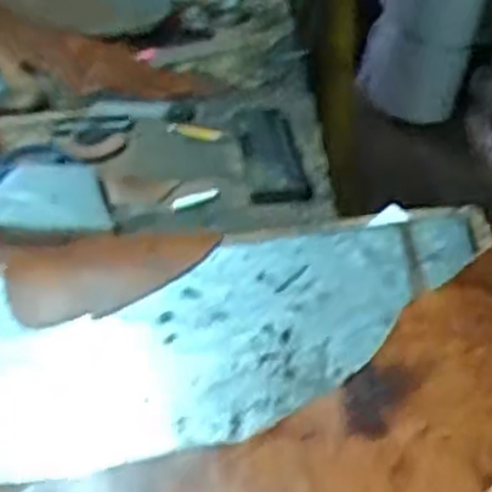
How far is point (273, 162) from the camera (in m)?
0.754
